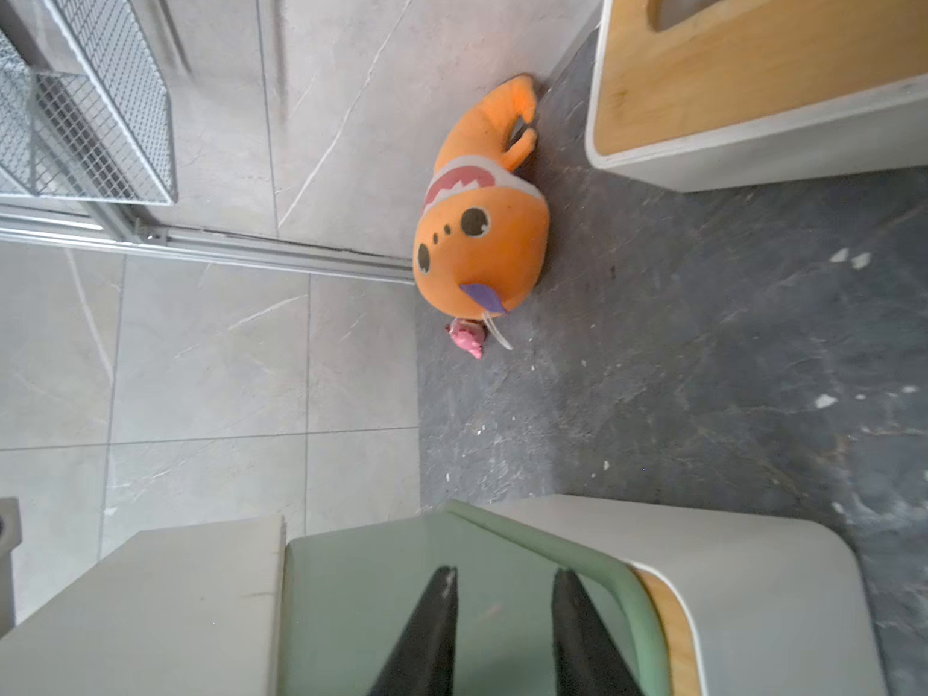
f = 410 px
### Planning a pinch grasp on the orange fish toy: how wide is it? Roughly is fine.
0.10 m.

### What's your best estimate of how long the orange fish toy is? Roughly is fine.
0.21 m.

